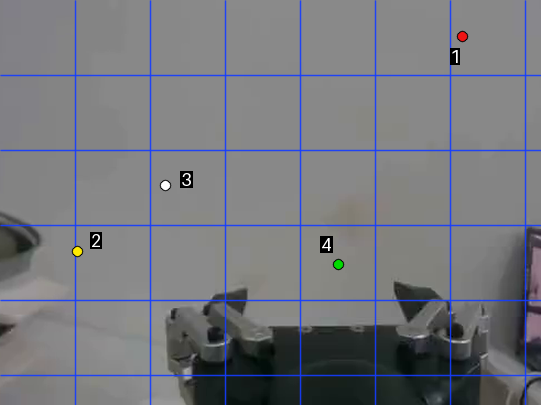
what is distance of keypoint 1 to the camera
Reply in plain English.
It's 0.670 meters away.
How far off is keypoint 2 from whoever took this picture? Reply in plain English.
0.674 meters.
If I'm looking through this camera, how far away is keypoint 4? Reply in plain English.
The camera is 0.686 meters from keypoint 4.
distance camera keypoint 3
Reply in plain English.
Roughly 0.675 meters.
